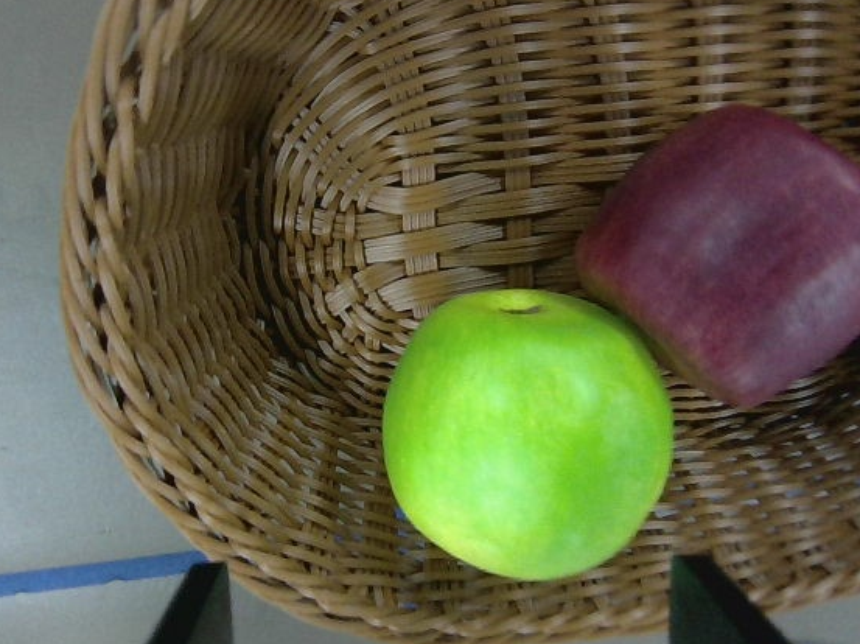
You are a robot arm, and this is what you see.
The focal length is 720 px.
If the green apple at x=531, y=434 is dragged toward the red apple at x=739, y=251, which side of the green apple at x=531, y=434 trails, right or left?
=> left
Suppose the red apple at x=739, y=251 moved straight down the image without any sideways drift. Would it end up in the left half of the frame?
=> no
